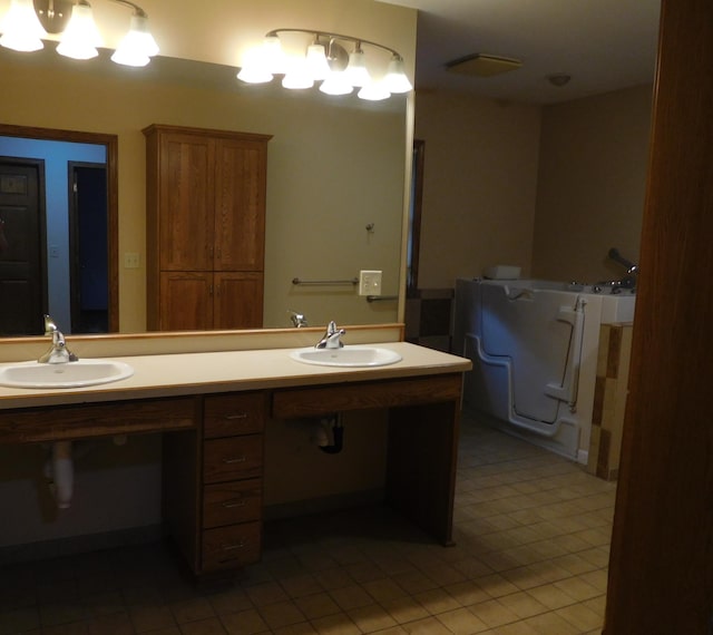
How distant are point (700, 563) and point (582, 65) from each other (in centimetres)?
336

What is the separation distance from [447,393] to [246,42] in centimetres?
155

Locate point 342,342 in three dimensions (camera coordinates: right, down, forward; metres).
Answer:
(-0.06, 0.11, 2.77)

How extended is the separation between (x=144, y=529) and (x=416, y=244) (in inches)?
104

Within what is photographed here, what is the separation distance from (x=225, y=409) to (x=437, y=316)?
8.88 feet

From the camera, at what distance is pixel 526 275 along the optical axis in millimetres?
4848

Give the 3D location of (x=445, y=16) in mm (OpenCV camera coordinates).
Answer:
(390, -1326, 2840)

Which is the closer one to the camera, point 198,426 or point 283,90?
point 198,426

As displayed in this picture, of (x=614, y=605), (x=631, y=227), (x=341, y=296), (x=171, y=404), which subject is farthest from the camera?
(x=631, y=227)

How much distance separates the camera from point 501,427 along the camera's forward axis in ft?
13.8

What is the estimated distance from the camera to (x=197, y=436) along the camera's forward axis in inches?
80.1

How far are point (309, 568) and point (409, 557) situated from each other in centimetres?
39

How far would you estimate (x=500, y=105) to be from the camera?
4.58 meters

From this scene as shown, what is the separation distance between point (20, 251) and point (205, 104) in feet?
2.79

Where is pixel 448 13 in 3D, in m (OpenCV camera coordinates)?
(0.40, -1.32, 2.81)

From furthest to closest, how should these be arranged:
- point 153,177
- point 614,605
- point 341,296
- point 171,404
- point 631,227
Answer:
point 631,227 > point 341,296 > point 153,177 > point 171,404 > point 614,605

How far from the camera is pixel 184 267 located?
246 cm

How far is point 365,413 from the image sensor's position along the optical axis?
2.91 meters

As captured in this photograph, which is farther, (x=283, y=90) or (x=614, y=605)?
(x=283, y=90)

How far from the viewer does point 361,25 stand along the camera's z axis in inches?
106

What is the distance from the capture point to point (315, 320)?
2742mm

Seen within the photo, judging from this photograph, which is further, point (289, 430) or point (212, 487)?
point (289, 430)

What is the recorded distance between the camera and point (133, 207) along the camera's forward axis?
235cm
